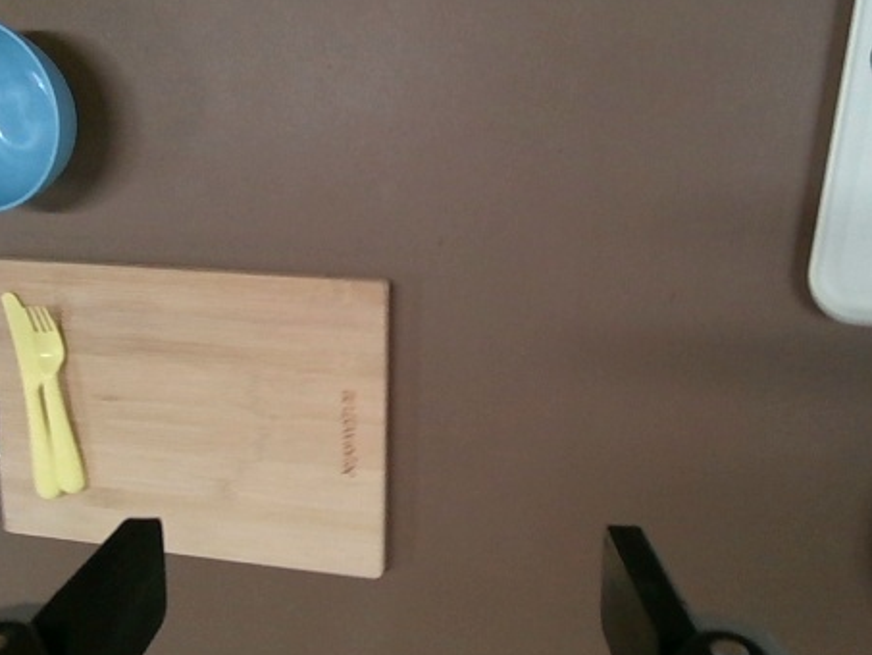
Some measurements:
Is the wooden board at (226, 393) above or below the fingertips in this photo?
Above
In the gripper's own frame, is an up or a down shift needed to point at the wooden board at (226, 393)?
Down
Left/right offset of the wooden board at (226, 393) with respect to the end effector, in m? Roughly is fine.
Left by 0.15 m
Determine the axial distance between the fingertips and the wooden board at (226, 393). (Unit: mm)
408 mm
